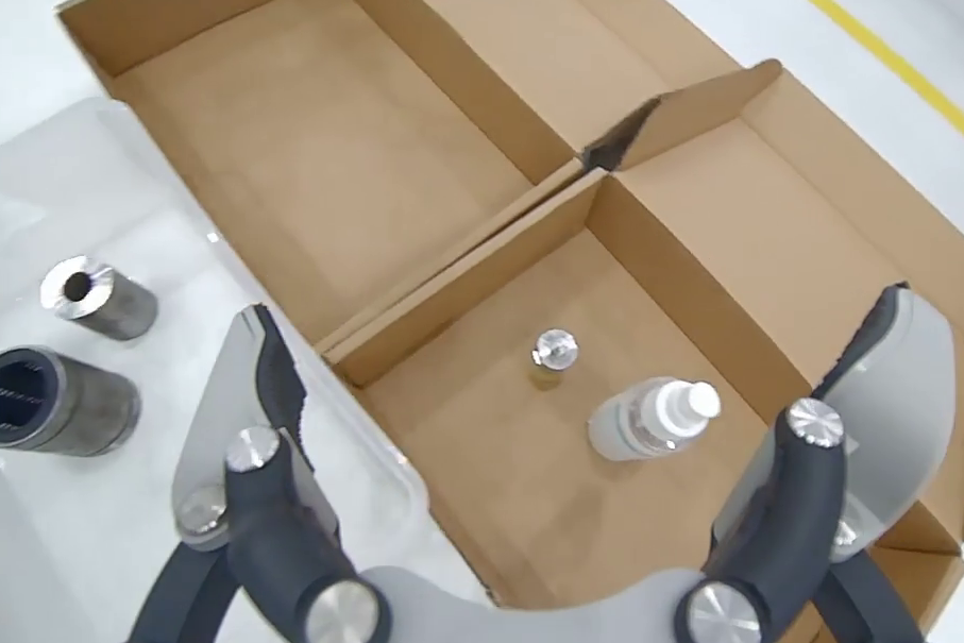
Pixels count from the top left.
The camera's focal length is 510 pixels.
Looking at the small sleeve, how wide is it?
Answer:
Something like 3.8 centimetres.
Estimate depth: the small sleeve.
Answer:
It's about 28.0 centimetres away.
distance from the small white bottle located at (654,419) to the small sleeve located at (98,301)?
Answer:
About 31.2 centimetres.
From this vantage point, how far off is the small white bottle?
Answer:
24.1 centimetres or so.
